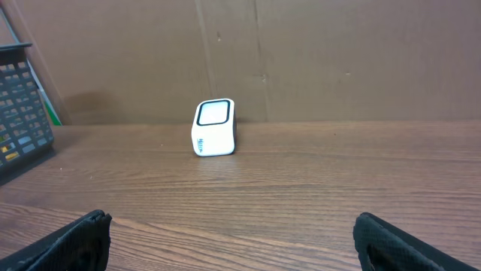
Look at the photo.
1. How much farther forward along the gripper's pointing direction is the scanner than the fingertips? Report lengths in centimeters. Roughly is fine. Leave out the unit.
39
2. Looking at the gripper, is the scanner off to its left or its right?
left
